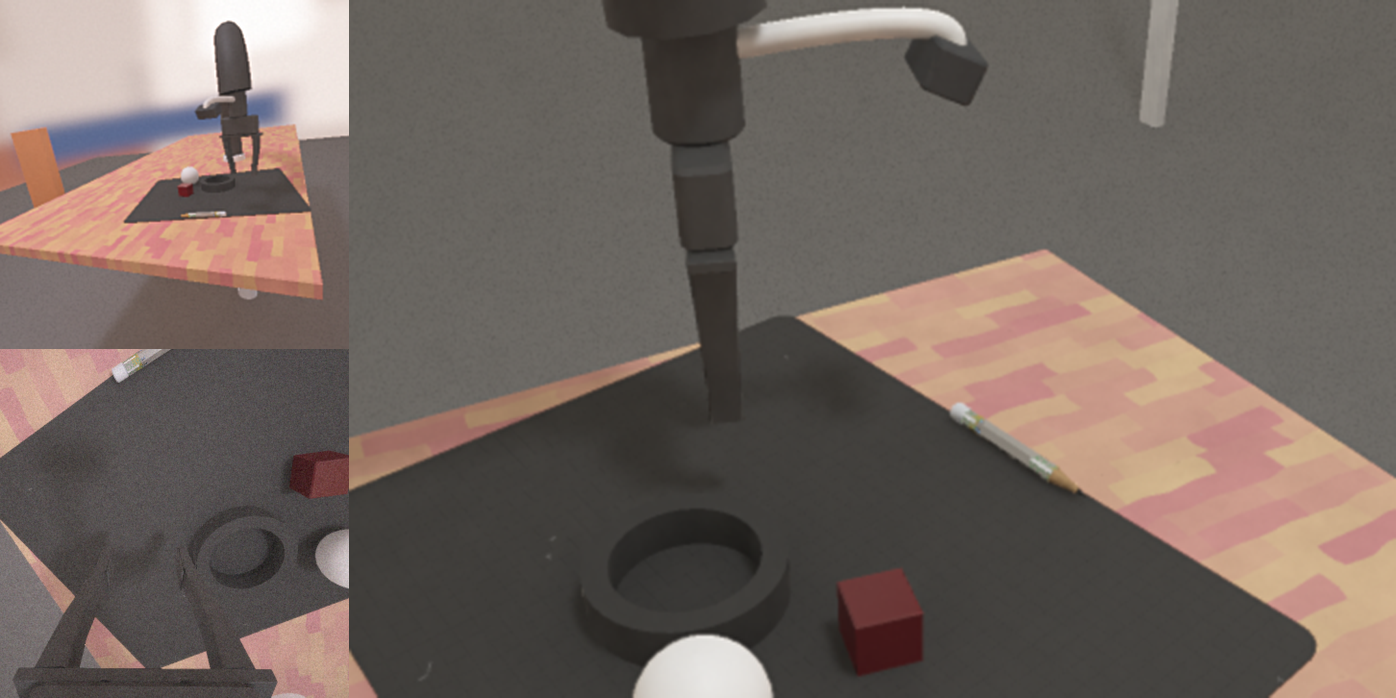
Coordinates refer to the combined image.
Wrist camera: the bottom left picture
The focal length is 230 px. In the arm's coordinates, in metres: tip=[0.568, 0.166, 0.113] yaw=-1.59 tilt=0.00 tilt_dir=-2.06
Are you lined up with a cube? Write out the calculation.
Cube: pixel (321, 474)
Going straight down, the gripper lands at: (145, 526)
Offset right in the picture ~ 0.145 m
Offset up in the picture ~ 0.067 m
Picture right, in the arm's axes = (cos(yaw), sin(yaw)) = (cos(-1.59), sin(-1.59)) = (-0.019, -1.000)
Picture up, in the arm's axes = (-sin(yaw), cos(yaw)) = (1.000, -0.019)
Move = offset right * picture right + offset up * picture up = 0.145 * (-0.019, -1.000) + 0.067 * (1.000, -0.019) = (0.064, -0.146) m
Target = tip + move = (0.568, 0.166) + (0.064, -0.146) = (0.632, 0.020) m
Length of the move = sqrt(0.064**2 + (-0.146)**2) = 0.159 m
Lined up (within 0.02 m)? 0.159 >= 0.02, so no
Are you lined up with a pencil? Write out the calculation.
Pencil: pixel (151, 352)
Going straight down, the gripper lands at: (145, 526)
Offset right in the picture ~ 0.004 m
Offset up in the picture ~ 0.154 m
Picture right, in the arm's axes = (cos(yaw), sin(yaw)) = (cos(-1.59), sin(-1.59)) = (-0.019, -1.000)
Picture up, in the arm's axes = (-sin(yaw), cos(yaw)) = (1.000, -0.019)
Move = offset right * picture right + offset up * picture up = 0.004 * (-0.019, -1.000) + 0.154 * (1.000, -0.019) = (0.154, -0.007) m
Target = tip + move = (0.568, 0.166) + (0.154, -0.007) = (0.722, 0.159) m
Length of the move = sqrt(0.154**2 + (-0.007)**2) = 0.154 m
Lined up (within 0.02 m)? 0.154 >= 0.02, so no
